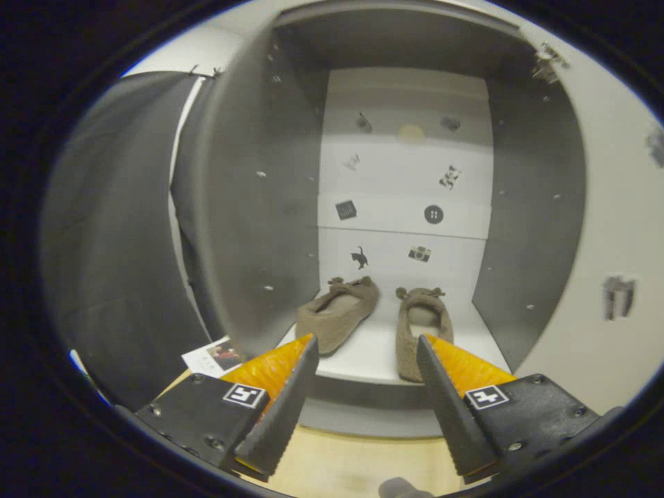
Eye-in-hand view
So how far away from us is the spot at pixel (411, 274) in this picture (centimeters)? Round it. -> 42 centimeters
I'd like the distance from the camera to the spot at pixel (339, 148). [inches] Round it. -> 15 inches
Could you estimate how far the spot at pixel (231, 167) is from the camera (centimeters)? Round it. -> 21 centimeters
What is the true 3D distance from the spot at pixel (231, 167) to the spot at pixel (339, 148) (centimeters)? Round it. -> 25 centimeters
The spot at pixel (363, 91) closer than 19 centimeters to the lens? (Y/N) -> N
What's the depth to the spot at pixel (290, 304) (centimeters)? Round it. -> 36 centimeters
